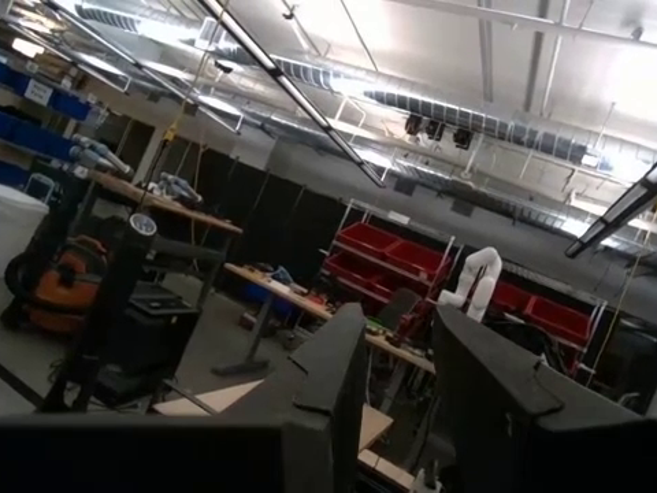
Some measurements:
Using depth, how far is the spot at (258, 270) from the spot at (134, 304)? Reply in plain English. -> Roughly 1.22 m.
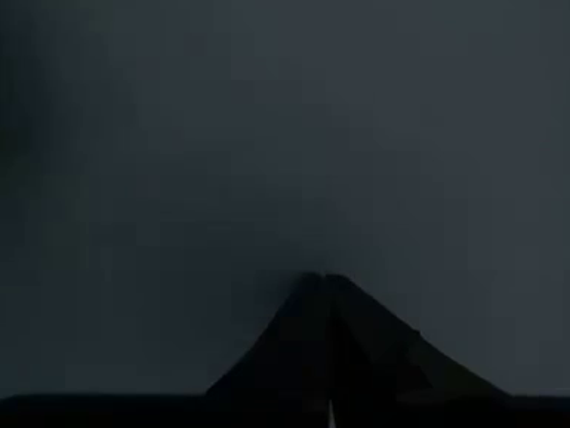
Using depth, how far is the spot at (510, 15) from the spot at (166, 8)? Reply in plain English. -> Roughly 0.08 m.
